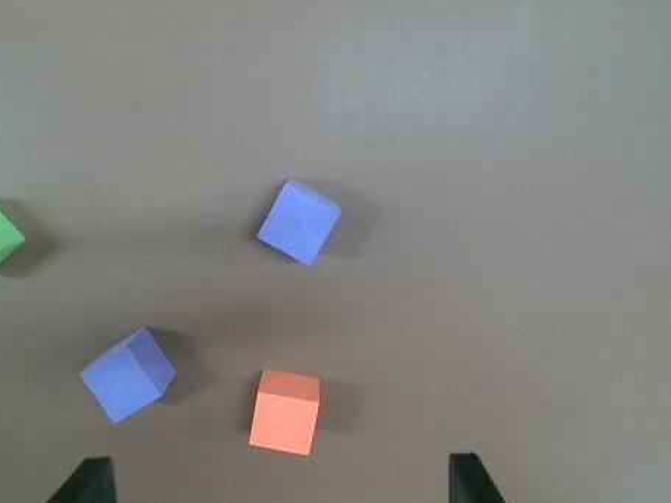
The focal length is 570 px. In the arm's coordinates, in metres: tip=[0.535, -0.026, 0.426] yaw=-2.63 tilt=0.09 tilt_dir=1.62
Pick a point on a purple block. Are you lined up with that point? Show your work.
Purple block: at (134, 371)
Going straight down, the gripper lands at: (321, 242)
Gap right in the image ~ -0.182 m
Gap up in the image ~ -0.122 m
Image right, in the arm's axes = (cos(yaw), sin(yaw)) = (cos(-2.63), sin(-2.63)) = (-0.872, -0.490)
Image up, in the arm's axes = (-sin(yaw), cos(yaw)) = (0.490, -0.872)
Move = gap right * image right + gap up * image up = -0.182 * (-0.872, -0.490) + (-0.122) * (0.490, -0.872) = (0.099, 0.196) m
Goal = tip + move = (0.535, -0.026) + (0.099, 0.196) = (0.634, 0.170) m
Length of the move = sqrt(0.099**2 + 0.196**2) = 0.220 m
Lined up (within 0.02 m)? 0.220 >= 0.02, so no
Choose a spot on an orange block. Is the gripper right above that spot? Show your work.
Orange block: at (290, 396)
Going straight down, the gripper lands at: (321, 242)
Gap right in the image ~ -0.033 m
Gap up in the image ~ -0.157 m
Image right, in the arm's axes = (cos(yaw), sin(yaw)) = (cos(-2.63), sin(-2.63)) = (-0.872, -0.490)
Image up, in the arm's axes = (-sin(yaw), cos(yaw)) = (0.490, -0.872)
Move = gap right * image right + gap up * image up = -0.033 * (-0.872, -0.490) + (-0.157) * (0.490, -0.872) = (-0.048, 0.153) m
Goal = tip + move = (0.535, -0.026) + (-0.048, 0.153) = (0.487, 0.127) m
Length of the move = sqrt((-0.048)**2 + 0.153**2) = 0.160 m
Lined up (within 0.02 m)? 0.160 >= 0.02, so no
